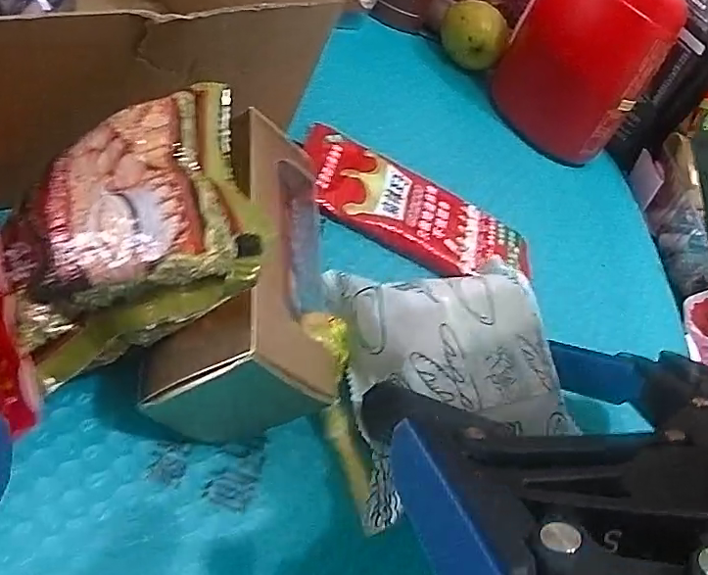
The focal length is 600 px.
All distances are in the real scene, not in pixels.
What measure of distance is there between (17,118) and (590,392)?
0.231 metres

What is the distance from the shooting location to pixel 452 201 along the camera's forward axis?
0.977 feet

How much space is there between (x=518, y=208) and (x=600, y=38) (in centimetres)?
12.9

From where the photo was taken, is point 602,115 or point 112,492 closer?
point 112,492

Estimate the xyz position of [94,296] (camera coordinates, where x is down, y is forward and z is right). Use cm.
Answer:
(0.3, 13.9, -6.4)

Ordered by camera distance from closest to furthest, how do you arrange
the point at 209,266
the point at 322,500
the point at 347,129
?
the point at 209,266, the point at 322,500, the point at 347,129

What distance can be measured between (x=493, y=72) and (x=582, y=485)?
0.377 m

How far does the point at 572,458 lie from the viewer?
140 millimetres

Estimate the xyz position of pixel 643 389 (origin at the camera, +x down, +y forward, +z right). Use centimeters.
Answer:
(3.8, 20.4, 11.0)

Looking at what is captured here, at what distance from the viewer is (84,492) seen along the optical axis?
14.9 cm

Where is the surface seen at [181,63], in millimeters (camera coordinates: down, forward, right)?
(-72, 177, -53)

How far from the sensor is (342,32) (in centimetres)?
39.6

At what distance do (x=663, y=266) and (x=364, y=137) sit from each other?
0.842 feet

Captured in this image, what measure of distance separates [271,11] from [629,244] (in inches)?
11.82

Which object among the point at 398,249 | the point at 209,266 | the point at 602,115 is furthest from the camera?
the point at 602,115

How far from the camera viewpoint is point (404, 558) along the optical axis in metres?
0.183

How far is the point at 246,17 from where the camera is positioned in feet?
0.585

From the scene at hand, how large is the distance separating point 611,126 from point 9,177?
0.382 meters

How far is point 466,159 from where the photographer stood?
353 mm

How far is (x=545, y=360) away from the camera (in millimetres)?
217

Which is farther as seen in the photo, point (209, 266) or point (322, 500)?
point (322, 500)

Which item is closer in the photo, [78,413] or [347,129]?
[78,413]

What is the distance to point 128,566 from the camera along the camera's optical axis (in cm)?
14.3
